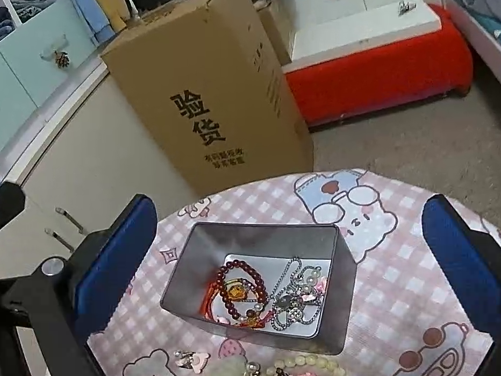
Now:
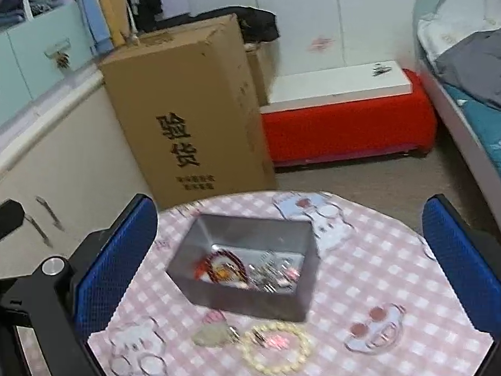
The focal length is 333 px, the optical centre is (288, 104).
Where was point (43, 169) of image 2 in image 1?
[57, 178]
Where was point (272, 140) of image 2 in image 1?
[300, 99]
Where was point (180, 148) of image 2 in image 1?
[201, 125]
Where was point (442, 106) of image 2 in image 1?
[477, 39]
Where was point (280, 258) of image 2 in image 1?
[305, 267]
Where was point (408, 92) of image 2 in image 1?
[438, 29]
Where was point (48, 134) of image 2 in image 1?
[57, 140]
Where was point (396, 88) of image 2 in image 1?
[425, 25]
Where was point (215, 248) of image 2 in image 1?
[226, 258]
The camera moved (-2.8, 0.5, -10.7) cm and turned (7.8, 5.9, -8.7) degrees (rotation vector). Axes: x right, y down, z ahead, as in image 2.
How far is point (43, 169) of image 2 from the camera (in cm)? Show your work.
In image 1: (57, 178)
Lens distortion: too large to triangulate
Depth ≈ 71.9 cm
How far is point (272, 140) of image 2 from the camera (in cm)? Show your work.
In image 1: (300, 99)
Lens distortion: small
Corrected for the turn = (300, 99) rotated by (-7.8, -5.9, 8.7) degrees = (263, 144)
Parallax in x = 263 - 272 = -9 px, too small to triangulate
Depth ≈ 148.2 cm
